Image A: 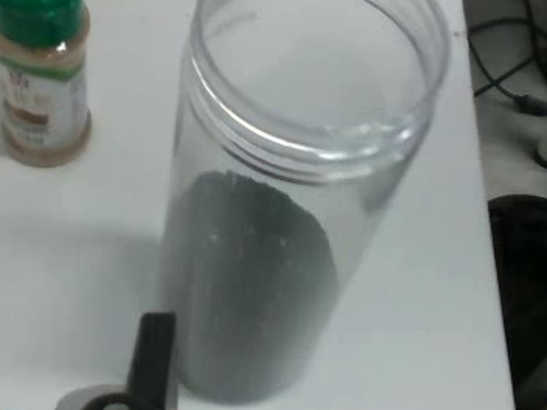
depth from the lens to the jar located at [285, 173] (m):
0.218
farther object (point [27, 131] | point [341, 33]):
point [27, 131]
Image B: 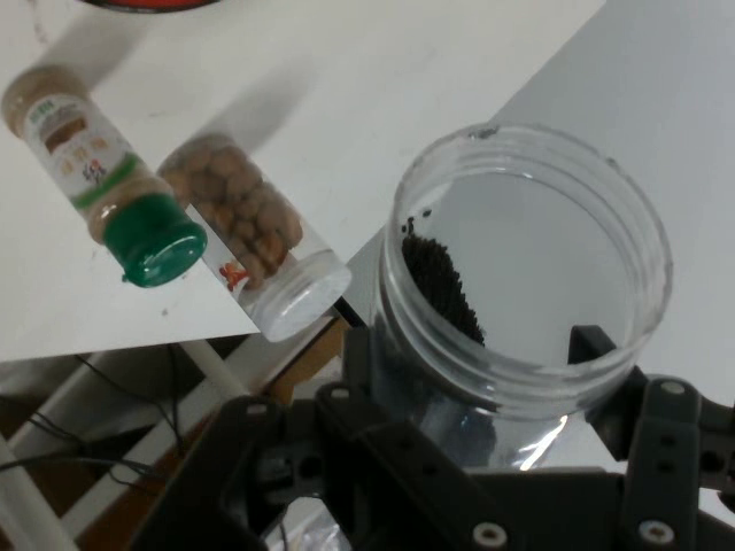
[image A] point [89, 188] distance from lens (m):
0.392
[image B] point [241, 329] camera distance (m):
0.751
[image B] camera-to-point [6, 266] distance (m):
0.388
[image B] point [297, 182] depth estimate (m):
0.558
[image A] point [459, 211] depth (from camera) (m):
0.413
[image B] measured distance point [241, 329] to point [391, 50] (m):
0.370
